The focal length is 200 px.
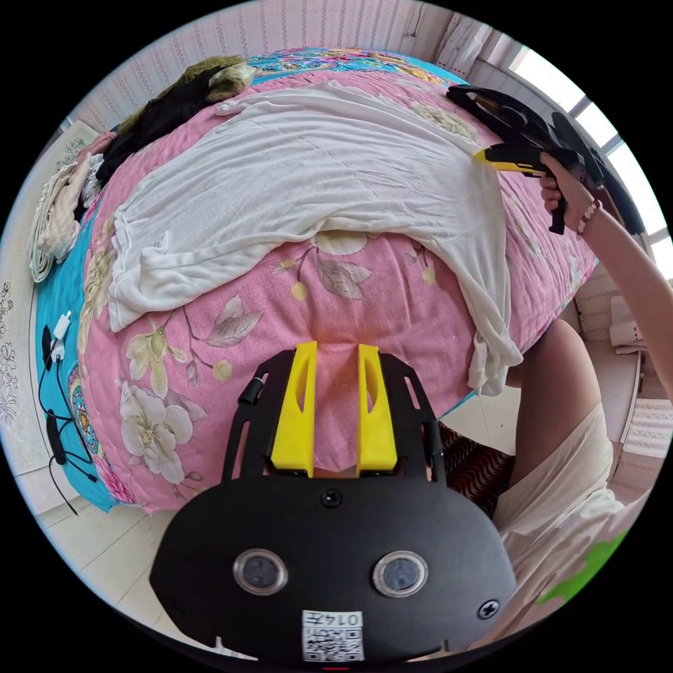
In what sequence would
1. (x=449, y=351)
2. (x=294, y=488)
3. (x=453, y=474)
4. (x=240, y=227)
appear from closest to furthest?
(x=294, y=488)
(x=240, y=227)
(x=449, y=351)
(x=453, y=474)

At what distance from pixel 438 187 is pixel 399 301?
0.592ft

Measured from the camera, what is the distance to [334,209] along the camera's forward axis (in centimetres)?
15.6

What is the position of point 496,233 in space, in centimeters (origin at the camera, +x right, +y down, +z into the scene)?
(21.6, -15.0, 19.2)

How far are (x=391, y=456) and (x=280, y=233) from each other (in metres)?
0.175

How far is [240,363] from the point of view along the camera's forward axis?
16.1 cm

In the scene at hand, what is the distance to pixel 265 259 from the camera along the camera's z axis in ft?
0.531

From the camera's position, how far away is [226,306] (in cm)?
15.8

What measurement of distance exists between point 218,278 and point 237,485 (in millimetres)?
161

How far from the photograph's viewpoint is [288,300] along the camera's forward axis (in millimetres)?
165

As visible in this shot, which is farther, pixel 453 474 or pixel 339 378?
pixel 453 474

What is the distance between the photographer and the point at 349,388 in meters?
0.170

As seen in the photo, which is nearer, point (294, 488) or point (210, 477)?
point (294, 488)

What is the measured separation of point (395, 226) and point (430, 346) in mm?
122

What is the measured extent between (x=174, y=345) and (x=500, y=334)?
340mm

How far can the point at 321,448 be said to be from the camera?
0.169m

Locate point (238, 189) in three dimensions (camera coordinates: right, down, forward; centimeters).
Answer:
(-10.8, -16.6, 15.9)

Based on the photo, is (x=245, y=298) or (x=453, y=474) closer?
(x=245, y=298)

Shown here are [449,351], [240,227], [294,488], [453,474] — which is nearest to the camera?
[294,488]

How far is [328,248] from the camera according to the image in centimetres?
16.8

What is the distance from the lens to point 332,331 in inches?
6.61

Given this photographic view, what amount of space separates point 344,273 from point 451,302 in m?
0.113

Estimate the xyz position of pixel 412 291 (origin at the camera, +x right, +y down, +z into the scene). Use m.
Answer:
(0.069, -0.049, 0.174)
